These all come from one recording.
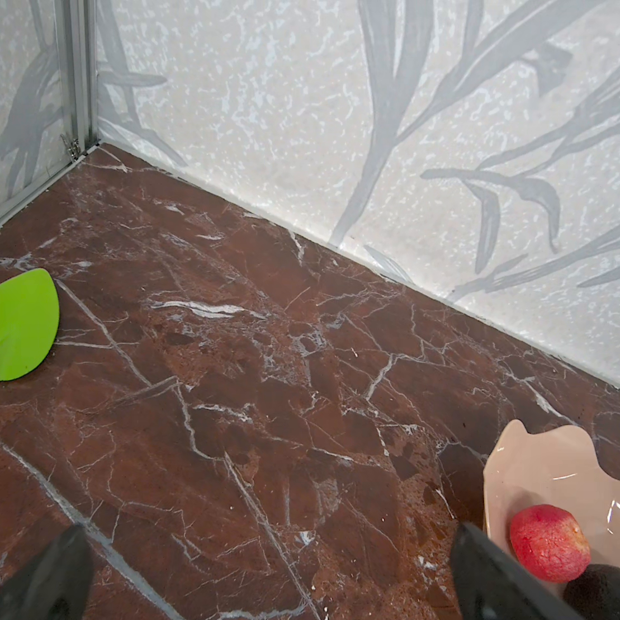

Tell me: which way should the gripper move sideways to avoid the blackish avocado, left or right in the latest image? left
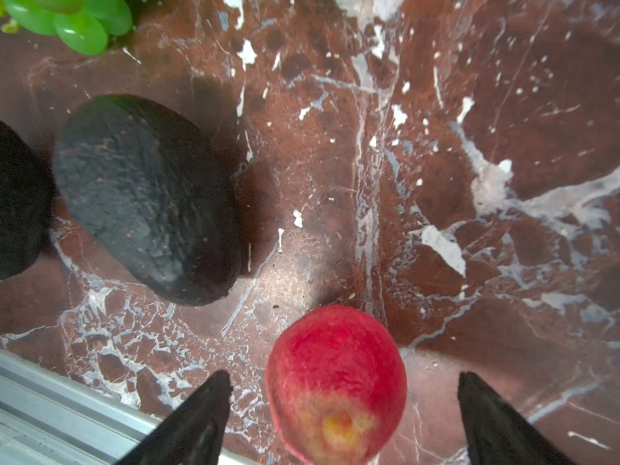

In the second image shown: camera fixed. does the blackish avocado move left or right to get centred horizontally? right
